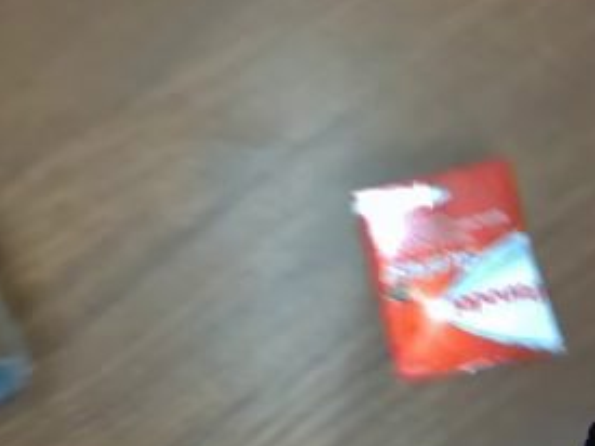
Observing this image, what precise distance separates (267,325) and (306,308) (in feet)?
0.071

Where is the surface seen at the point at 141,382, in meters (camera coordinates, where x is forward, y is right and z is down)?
(0.364, -0.082, 0.083)

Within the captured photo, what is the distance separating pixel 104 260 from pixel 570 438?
0.243m

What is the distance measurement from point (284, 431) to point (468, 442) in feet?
0.288

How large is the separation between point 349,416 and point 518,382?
0.266 ft

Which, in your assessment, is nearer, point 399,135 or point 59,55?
point 399,135

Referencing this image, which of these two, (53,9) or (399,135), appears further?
(53,9)

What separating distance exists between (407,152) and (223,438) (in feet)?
0.560

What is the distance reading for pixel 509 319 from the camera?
1.023ft

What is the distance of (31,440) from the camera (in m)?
0.369

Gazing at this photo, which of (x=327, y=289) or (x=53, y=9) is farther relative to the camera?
(x=53, y=9)

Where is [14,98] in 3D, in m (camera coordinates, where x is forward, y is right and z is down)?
(0.381, -0.160, -0.070)

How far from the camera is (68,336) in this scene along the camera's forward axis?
37.0cm

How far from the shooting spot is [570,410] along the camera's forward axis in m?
0.338

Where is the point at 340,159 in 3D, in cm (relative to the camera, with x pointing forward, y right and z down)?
(35.7, 2.1, -3.2)

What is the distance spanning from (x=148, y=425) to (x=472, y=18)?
263 mm

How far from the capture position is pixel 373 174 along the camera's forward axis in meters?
0.354

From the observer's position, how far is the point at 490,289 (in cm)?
31.3

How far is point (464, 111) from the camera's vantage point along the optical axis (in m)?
0.351

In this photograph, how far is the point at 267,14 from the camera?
1.198 feet

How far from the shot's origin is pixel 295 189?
0.359m
